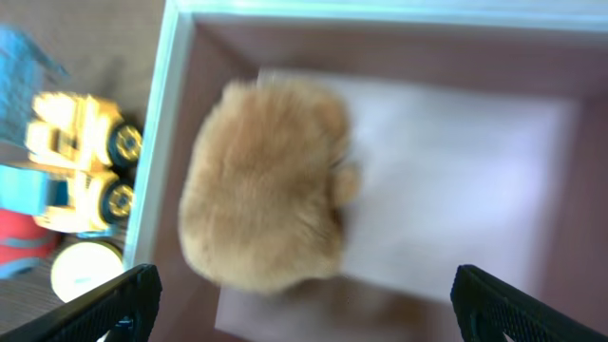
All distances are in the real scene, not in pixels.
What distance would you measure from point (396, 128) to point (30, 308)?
0.340m

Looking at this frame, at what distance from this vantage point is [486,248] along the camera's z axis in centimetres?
17.9

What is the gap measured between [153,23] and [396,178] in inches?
8.70

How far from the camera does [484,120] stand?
18.1 cm

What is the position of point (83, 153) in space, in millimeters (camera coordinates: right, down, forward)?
(-142, -11, 198)

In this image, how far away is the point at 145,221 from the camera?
135mm

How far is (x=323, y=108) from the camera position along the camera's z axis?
0.477 ft

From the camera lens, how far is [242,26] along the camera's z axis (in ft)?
0.450

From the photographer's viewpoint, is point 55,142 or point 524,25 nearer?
point 524,25

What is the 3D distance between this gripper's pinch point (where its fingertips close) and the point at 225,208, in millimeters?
52

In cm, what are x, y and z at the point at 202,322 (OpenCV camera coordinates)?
(-6.2, 9.6, 19.2)

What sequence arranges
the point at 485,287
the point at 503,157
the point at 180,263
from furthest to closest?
the point at 503,157
the point at 180,263
the point at 485,287

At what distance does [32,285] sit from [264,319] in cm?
21.7

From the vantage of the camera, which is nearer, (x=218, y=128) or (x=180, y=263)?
(x=218, y=128)

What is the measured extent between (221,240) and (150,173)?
43mm

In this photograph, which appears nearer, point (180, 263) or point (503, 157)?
point (180, 263)

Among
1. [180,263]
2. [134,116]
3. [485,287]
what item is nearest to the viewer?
[485,287]

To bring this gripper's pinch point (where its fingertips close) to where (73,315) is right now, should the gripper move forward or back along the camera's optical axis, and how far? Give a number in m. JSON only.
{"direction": "back", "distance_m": 0.031}

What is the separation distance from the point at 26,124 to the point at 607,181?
30.7cm

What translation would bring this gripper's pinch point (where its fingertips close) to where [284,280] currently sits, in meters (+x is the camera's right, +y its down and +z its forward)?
(-0.008, 0.018, 0.051)

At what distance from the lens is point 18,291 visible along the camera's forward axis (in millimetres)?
272

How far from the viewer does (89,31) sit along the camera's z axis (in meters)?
0.259

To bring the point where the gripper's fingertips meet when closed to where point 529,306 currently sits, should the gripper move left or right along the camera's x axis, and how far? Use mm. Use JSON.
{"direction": "right", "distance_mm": 49}

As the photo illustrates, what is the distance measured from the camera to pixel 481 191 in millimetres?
180

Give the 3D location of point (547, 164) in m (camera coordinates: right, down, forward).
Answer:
(0.140, -0.003, 0.173)

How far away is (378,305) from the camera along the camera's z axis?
194 mm

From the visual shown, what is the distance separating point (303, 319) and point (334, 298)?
0.087ft
